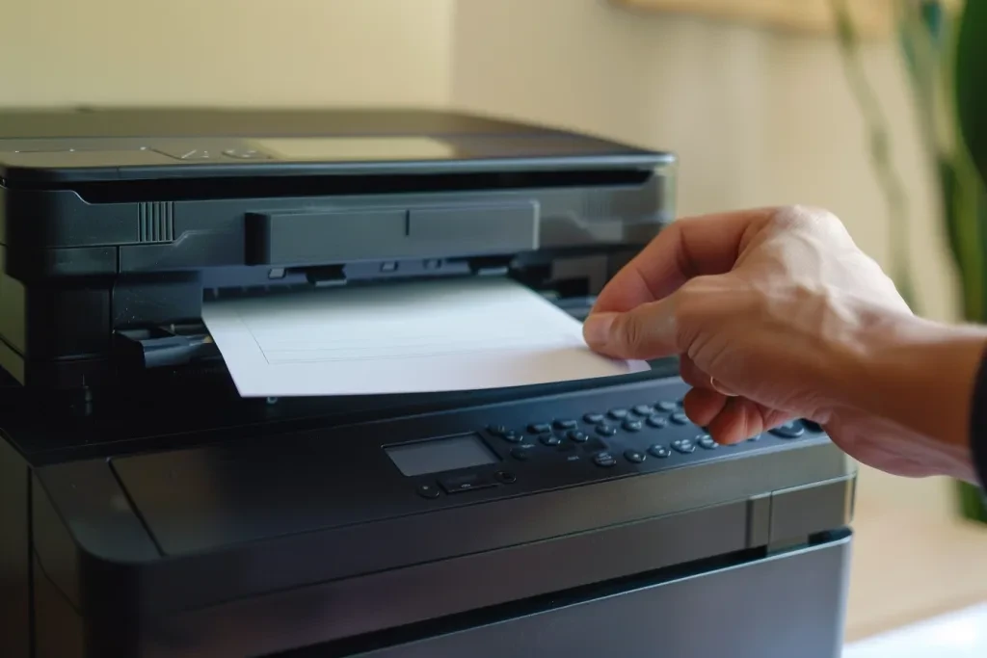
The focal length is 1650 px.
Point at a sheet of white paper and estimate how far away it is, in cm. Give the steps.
Location: (400, 341)
Edge pixels: (214, 337), (645, 365)
Apparent span = sqrt((645 - 214)^2 + (365 - 337)^2) = 432 px
Actual span ≈ 21.1 cm
Distance from the camera = focal length * actual span / apparent span = 1650 * 21.1 / 432 = 80.6 cm
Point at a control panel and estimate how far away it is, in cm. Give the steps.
Location: (437, 461)
Edge pixels: (130, 496), (816, 427)
Apparent span = sqrt((816 - 130)^2 + (496 - 427)^2) = 689 px
Actual span ≈ 31.2 cm
Distance from the camera = focal length * actual span / apparent span = 1650 * 31.2 / 689 = 74.7 cm
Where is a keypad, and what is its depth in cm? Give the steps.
Location: (597, 447)
Edge pixels: (415, 483), (818, 426)
Apparent span = sqrt((818 - 415)^2 + (483 - 426)^2) = 407 px
Actual span ≈ 19.3 cm
Distance from the camera = focal length * actual span / apparent span = 1650 * 19.3 / 407 = 78.2 cm
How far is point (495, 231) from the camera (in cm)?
84.2
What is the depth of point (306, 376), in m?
0.745
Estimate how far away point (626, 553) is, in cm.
76.5
